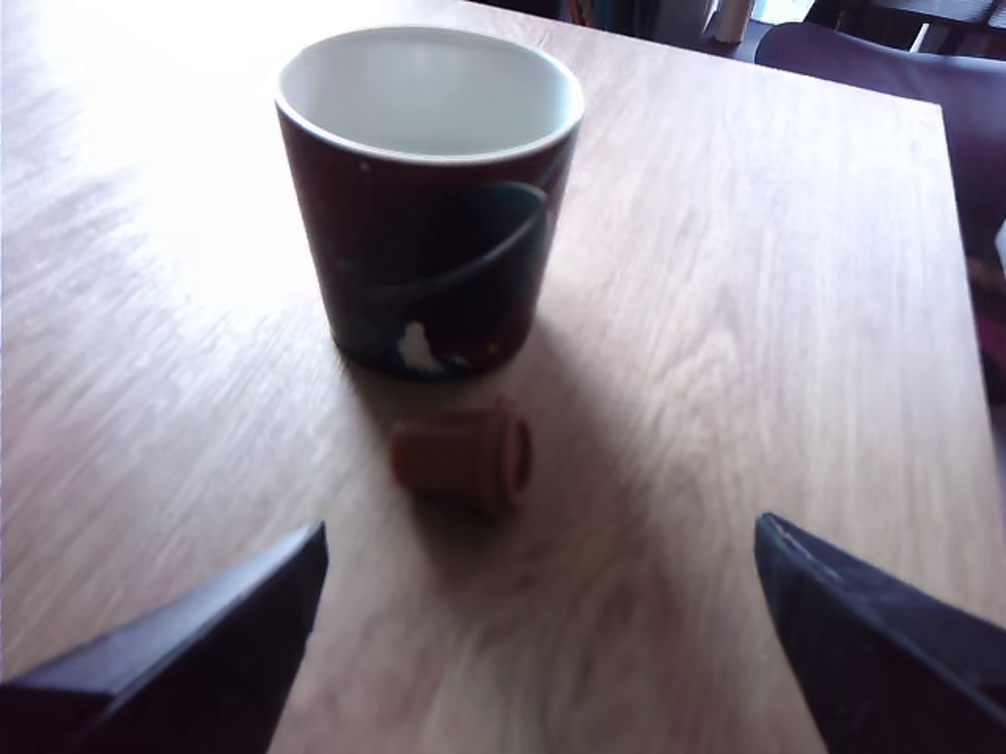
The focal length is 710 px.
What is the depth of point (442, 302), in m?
0.197
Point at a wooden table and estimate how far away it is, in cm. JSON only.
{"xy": [739, 316], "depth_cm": 26.0}
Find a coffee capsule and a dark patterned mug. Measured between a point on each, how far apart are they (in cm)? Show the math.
Coffee capsule: pixel (461, 457), depth ≈ 17.6 cm
Dark patterned mug: pixel (428, 197), depth ≈ 16.9 cm
Gap across the image ≈ 6.3 cm
Depth gap = 17.6 - 16.9 = 0.7 cm
Straight-line distance = √(gap across the image² + depth gap²) = √(6.3² + 0.7²) = 6.3 cm
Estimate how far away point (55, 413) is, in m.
0.201
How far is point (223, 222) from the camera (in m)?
0.274
